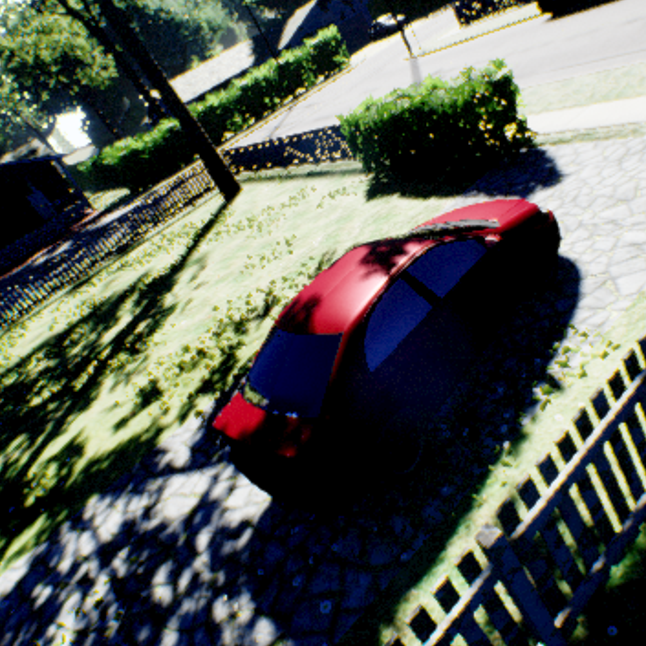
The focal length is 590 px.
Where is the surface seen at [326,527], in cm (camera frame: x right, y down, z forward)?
(6, 195, 600)

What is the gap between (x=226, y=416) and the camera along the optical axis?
6338 mm

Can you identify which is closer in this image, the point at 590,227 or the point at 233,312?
the point at 590,227

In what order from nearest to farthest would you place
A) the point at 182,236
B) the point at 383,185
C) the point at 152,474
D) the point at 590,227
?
the point at 590,227 < the point at 152,474 < the point at 383,185 < the point at 182,236

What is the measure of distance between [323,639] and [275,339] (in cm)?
276

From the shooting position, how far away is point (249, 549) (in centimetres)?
635

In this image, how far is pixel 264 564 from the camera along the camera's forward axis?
239 inches

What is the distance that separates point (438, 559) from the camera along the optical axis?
504 centimetres

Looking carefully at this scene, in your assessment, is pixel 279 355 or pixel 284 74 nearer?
pixel 279 355

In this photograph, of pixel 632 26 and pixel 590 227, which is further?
pixel 632 26

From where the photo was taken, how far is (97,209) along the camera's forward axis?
148 ft

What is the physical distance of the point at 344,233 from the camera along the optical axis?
41.7 feet

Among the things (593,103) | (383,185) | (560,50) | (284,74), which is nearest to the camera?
(593,103)

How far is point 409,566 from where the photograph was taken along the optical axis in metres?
5.15

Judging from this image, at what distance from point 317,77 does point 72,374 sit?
36340mm

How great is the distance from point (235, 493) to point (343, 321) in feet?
9.10

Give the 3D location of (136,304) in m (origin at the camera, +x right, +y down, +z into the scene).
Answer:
(-5.05, -0.61, 16.56)

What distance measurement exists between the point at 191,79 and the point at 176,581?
57.8m

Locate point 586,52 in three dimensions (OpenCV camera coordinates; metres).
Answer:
(7.26, -7.47, 14.83)

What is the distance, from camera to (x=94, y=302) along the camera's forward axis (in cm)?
1907

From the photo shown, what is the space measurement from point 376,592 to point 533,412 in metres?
2.17

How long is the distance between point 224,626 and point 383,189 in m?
10.4

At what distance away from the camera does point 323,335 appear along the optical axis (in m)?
5.79
